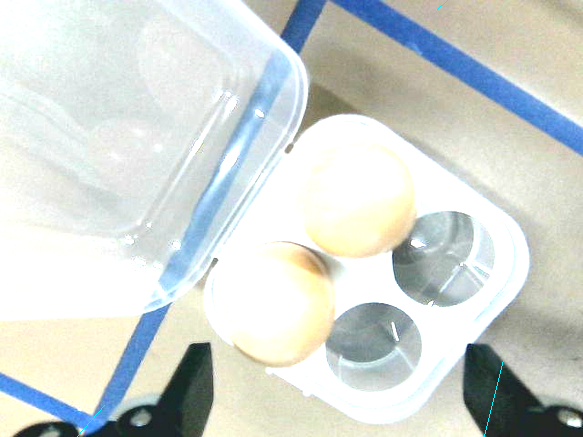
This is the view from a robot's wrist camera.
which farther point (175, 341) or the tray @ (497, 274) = point (175, 341)
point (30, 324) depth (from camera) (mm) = 204
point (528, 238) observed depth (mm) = 196
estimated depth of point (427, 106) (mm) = 182
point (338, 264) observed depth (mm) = 167
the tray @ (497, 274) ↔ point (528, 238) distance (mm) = 43
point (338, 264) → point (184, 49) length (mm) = 109
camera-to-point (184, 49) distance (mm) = 174
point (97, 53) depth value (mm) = 175
